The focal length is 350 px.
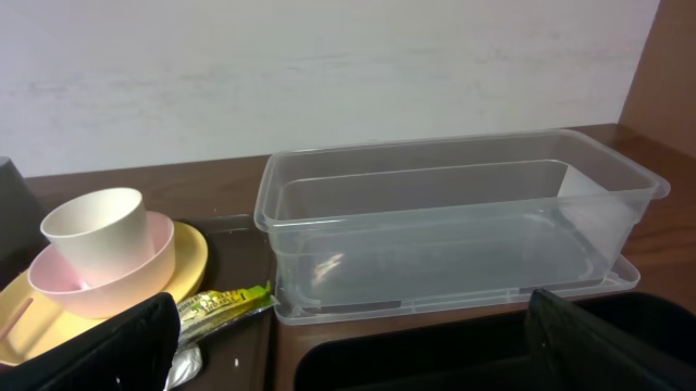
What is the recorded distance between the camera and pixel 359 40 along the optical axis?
1.775 ft

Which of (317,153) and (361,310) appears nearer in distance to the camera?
(361,310)

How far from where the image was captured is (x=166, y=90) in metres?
0.55

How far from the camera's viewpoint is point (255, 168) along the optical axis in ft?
1.88

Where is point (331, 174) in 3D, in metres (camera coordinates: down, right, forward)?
(-0.021, -0.014, 0.374)

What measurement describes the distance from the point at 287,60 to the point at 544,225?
43.2cm

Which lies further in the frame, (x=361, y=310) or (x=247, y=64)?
(x=247, y=64)

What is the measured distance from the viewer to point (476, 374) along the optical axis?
0.828 feet

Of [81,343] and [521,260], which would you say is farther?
[521,260]

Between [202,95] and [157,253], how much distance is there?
0.33 metres

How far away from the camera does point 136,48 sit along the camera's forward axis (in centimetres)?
52.1

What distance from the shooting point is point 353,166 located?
37.0 centimetres

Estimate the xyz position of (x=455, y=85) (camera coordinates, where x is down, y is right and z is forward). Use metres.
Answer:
(-0.181, 0.184, 0.586)

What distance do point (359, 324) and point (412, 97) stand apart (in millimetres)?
414

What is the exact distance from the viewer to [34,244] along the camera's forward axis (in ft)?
1.37

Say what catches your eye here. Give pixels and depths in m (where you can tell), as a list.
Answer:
- pink bowl (111, 295): 0.288 m
- white cup (98, 228)

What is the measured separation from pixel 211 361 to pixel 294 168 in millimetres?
186

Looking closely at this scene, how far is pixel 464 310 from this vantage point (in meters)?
0.30
